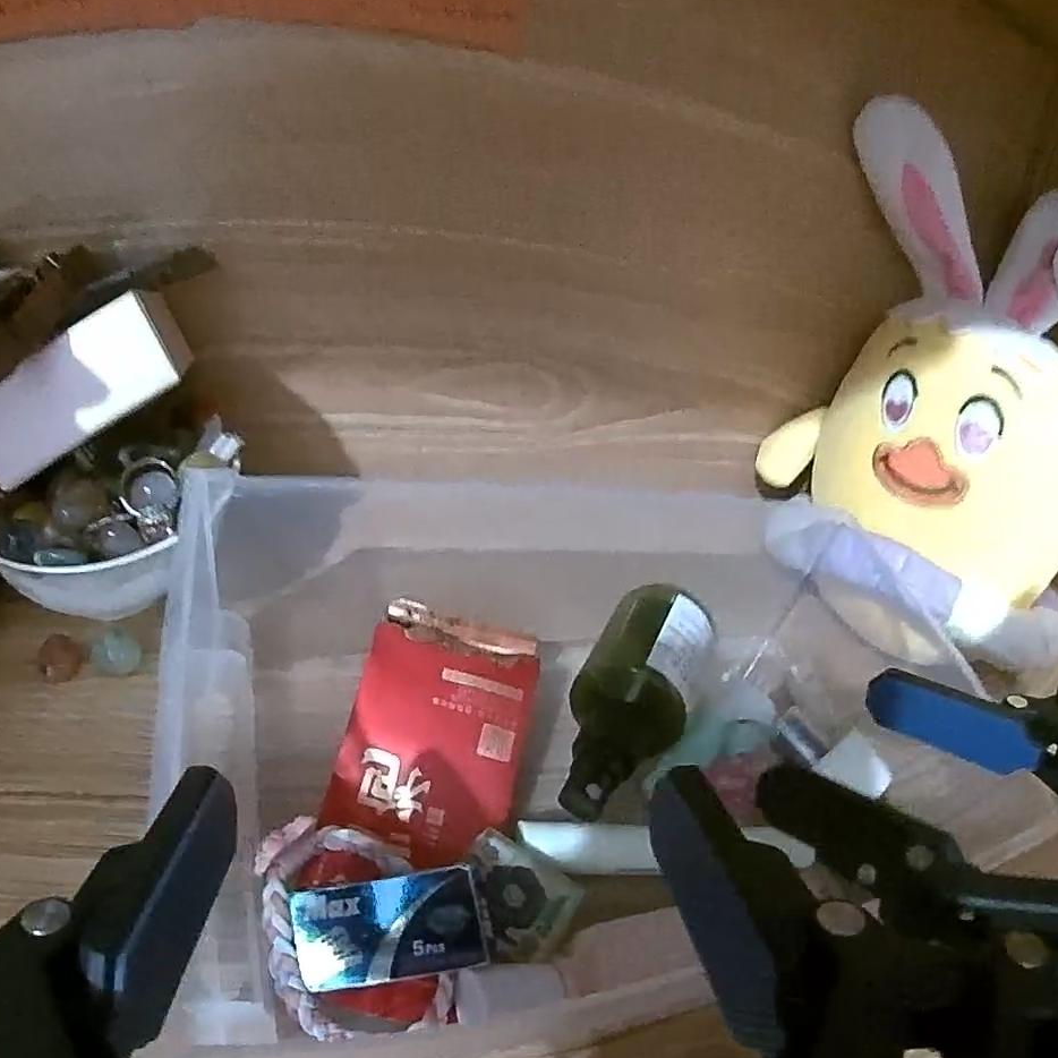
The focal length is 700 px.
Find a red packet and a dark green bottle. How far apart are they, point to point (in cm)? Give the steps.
Red packet: at (435, 727), depth ≈ 21.2 cm
Dark green bottle: at (633, 671), depth ≈ 21.7 cm
Gap across the image ≈ 6.6 cm
Depth gap = 21.7 - 21.2 = 0.5 cm
Straight-line distance = sqrt(gap across the image^2 + depth gap^2) = sqrt(6.6^2 + 0.5^2) = 6.6 cm
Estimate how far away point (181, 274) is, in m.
0.238
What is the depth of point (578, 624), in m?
0.277
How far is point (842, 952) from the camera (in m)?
0.064
